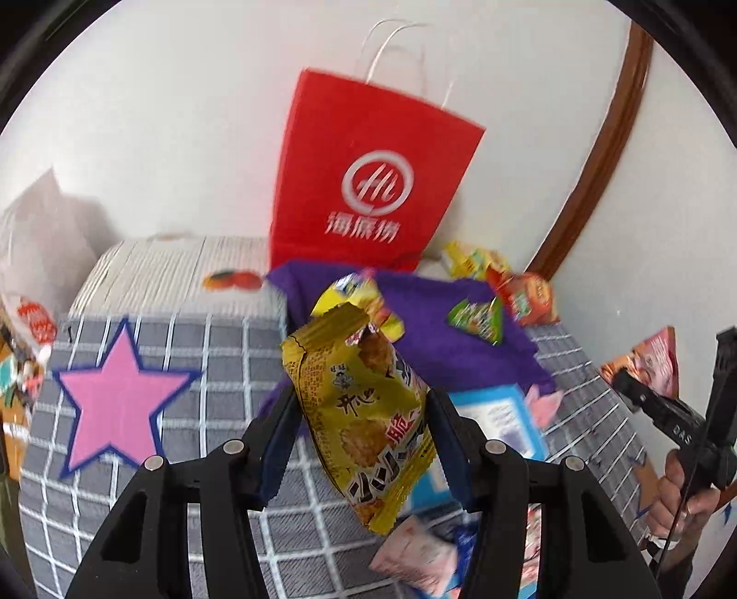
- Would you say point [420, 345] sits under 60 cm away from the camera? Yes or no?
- Yes.
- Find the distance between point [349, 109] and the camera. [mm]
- About 232 mm.
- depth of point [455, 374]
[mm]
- About 329 mm.
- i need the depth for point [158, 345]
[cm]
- About 24 cm.
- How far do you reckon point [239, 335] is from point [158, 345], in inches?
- About 4 in.
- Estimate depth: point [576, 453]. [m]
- About 0.28 m.
